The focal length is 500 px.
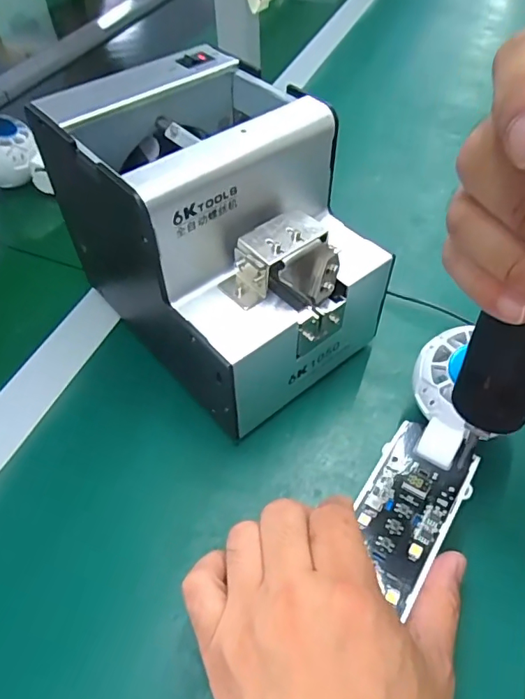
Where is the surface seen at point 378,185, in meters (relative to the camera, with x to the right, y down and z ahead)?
(0.110, -0.156, 0.480)

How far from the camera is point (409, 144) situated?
1.702ft

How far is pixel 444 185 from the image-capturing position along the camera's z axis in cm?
47.5

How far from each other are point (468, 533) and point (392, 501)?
1.68 inches

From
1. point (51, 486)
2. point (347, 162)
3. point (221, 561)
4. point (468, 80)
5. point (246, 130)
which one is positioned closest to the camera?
point (221, 561)

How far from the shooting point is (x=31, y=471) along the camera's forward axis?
30.5 centimetres

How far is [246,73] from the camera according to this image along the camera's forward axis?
0.995 feet

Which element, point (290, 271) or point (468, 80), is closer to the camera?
point (290, 271)

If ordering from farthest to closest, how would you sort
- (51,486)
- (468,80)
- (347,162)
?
(468,80) > (347,162) > (51,486)

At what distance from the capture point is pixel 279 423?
12.36 inches

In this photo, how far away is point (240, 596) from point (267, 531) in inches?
1.09

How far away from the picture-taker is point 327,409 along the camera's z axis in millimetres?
323

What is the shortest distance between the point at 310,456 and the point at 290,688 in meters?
0.138

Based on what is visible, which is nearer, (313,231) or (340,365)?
(313,231)

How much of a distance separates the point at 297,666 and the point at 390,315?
246mm

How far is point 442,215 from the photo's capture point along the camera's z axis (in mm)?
444

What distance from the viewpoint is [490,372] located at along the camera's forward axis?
200 mm

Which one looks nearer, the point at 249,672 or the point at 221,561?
the point at 249,672

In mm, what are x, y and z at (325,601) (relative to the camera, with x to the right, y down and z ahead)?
(23, 92, 185)

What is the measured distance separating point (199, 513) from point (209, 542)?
18mm

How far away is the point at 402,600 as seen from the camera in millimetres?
229

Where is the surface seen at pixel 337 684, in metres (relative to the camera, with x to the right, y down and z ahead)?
(0.026, 0.116, 0.175)
